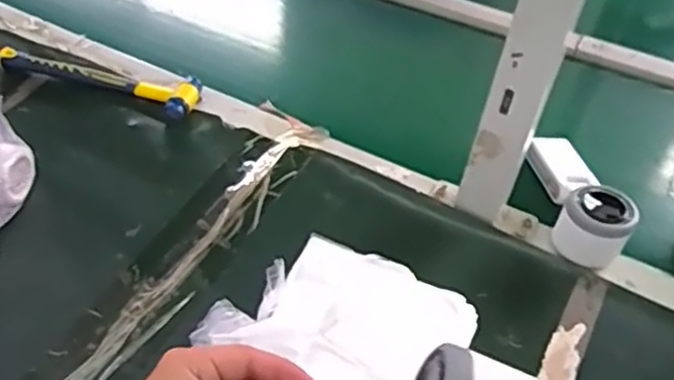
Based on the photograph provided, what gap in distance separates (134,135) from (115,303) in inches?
8.32

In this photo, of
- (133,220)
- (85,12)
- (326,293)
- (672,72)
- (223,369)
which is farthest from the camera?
(85,12)

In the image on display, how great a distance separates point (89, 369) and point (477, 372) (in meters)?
0.340

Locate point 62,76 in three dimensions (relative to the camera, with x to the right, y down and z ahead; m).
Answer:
(-0.312, -0.130, 0.763)

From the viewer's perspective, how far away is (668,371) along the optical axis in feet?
1.911

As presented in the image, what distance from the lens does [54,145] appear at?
0.692 meters

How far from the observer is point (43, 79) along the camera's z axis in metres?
0.765

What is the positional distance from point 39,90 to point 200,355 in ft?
1.648

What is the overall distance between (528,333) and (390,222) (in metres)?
0.154

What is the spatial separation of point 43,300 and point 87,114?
9.47 inches

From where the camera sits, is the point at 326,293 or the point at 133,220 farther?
the point at 133,220

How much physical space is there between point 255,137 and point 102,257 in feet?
0.694

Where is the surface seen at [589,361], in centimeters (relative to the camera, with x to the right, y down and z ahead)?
(20.1, 13.8, 57.5)

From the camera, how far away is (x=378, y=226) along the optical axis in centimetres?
64.8

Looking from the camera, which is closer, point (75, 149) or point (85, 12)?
point (75, 149)

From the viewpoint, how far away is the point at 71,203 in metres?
0.645

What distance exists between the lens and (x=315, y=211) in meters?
0.651

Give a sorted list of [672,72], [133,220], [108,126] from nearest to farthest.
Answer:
[133,220]
[108,126]
[672,72]

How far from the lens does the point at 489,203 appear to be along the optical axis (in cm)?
65.2

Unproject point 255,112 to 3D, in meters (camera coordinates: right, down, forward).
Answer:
(-0.090, -0.084, 0.755)

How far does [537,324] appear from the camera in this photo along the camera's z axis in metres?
0.591

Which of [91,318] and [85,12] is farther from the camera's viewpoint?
[85,12]

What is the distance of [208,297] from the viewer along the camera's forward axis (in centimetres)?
57.3
